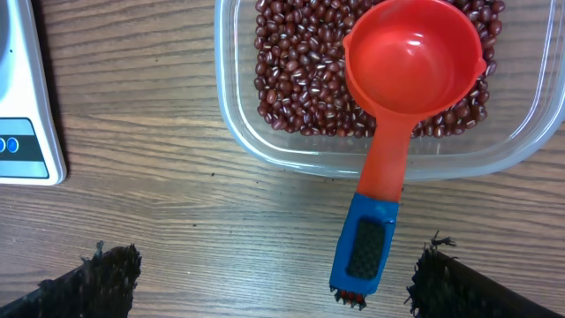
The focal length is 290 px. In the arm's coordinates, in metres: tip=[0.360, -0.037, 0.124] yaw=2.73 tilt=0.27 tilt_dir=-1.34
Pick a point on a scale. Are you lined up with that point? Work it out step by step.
Scale: at (32, 163)
Spot straight below the gripper: (309, 168)
Error right in the image: about -0.242 m
Error up in the image: about -0.004 m
Image right, in the arm's axes = (cos(yaw), sin(yaw)) = (cos(2.73), sin(2.73)) = (-0.916, 0.400)
Image up, in the arm's axes = (-sin(yaw), cos(yaw)) = (-0.400, -0.916)
Move = error right * image right + error up * image up = -0.242 * (-0.916, 0.400) + (-0.004) * (-0.400, -0.916) = (0.223, -0.093) m
Goal = tip + move = (0.360, -0.037) + (0.223, -0.093) = (0.583, -0.130) m
Distance to move = sqrt(0.223^2 + (-0.093)^2) = 0.242 m
Lined up (within 0.02 m)? 0.242 >= 0.02, so no
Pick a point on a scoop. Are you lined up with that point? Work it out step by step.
Scoop: at (415, 62)
Spot straight below the gripper: (309, 168)
Error right in the image: about 0.059 m
Error up in the image: about 0.073 m
Image right, in the arm's axes = (cos(yaw), sin(yaw)) = (cos(2.73), sin(2.73)) = (-0.916, 0.400)
Image up, in the arm's axes = (-sin(yaw), cos(yaw)) = (-0.400, -0.916)
Move = error right * image right + error up * image up = 0.059 * (-0.916, 0.400) + 0.073 * (-0.400, -0.916) = (-0.083, -0.043) m
Goal = tip + move = (0.360, -0.037) + (-0.083, -0.043) = (0.277, -0.080) m
Distance to move = sqrt((-0.083)^2 + (-0.043)^2) = 0.093 m
Lined up (within 0.02 m)? 0.093 >= 0.02, so no
